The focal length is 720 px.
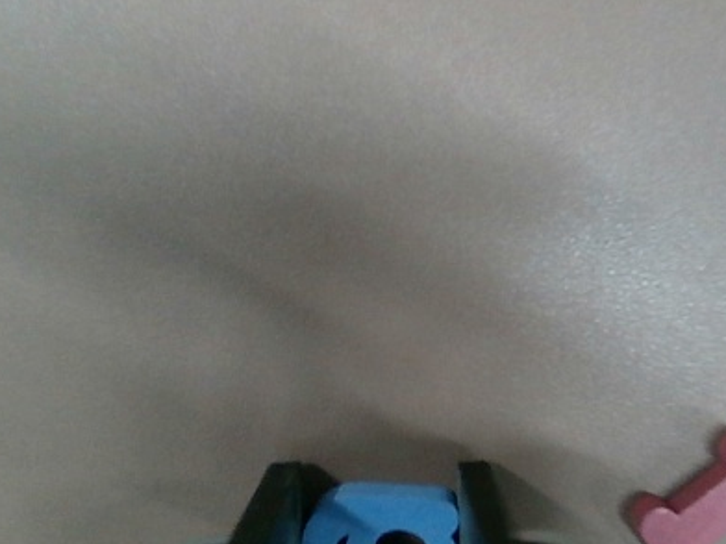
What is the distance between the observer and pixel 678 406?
0.488ft

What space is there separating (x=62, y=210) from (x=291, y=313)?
0.180 ft

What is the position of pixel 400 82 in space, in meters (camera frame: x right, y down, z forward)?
(0.008, -0.040, 0.150)

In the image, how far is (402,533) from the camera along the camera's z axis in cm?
15.7

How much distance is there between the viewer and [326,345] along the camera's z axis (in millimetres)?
157

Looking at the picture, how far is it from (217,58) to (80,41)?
1.19 inches

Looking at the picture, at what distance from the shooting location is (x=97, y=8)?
0.513 feet

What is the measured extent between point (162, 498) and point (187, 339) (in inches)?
1.41

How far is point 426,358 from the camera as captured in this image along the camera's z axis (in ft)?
0.51

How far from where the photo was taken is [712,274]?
14.6 cm

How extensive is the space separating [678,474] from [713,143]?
7.1 centimetres

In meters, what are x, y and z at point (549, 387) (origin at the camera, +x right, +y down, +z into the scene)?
(0.040, 0.025, 0.152)

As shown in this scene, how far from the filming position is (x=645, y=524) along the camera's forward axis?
0.476 ft

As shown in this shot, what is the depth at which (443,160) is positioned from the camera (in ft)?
0.49

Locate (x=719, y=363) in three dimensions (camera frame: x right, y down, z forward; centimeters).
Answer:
(7.6, 2.0, 14.7)

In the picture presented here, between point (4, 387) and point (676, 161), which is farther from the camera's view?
point (4, 387)

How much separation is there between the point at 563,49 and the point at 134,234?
10.0 centimetres

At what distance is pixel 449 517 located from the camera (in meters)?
0.15

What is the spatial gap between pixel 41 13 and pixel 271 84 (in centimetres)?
5.2
